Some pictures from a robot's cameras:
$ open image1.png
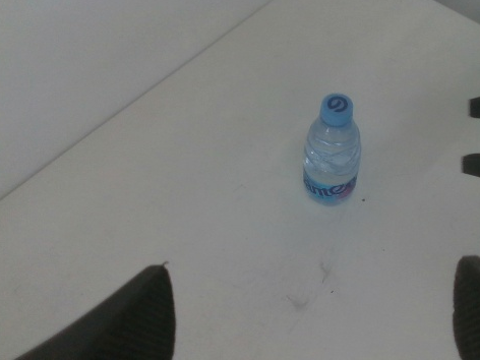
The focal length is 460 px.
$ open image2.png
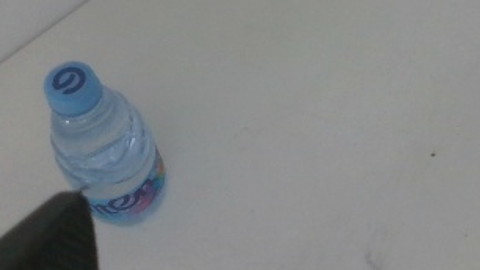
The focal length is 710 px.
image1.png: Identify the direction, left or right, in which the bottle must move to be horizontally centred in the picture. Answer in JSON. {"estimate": "left"}
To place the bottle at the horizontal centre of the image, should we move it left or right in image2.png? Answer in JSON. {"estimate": "right"}
